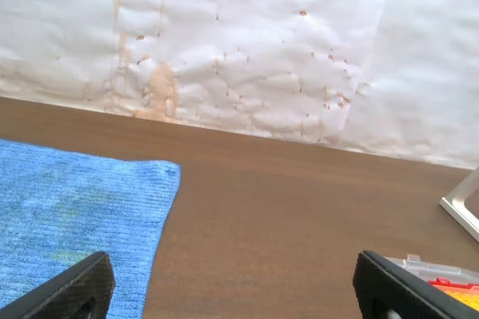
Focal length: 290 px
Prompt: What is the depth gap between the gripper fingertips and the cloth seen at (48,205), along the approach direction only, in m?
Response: roughly 0.199 m

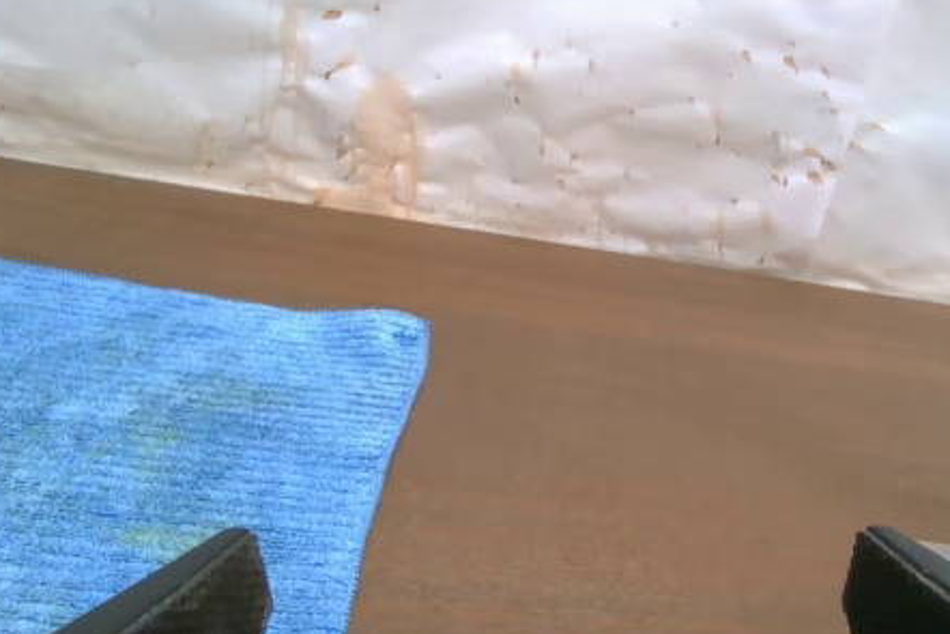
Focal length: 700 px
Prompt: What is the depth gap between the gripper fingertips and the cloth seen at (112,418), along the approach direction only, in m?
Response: roughly 0.199 m

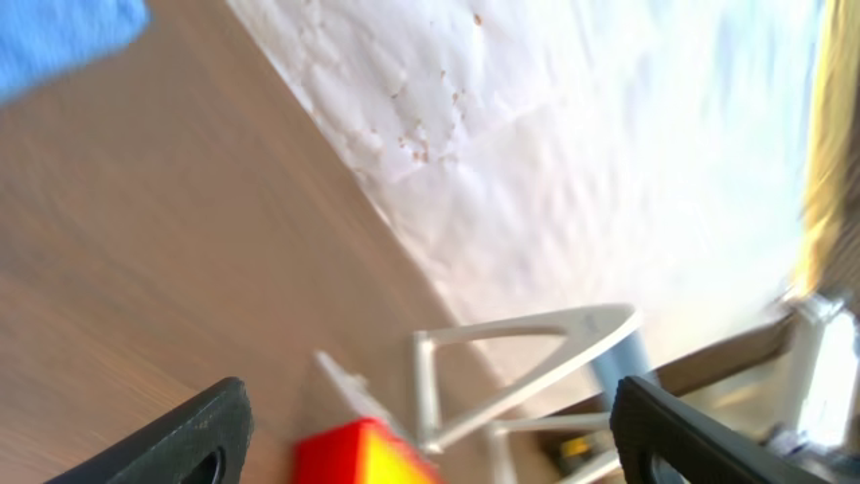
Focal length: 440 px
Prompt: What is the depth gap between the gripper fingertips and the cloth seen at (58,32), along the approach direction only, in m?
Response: roughly 0.204 m

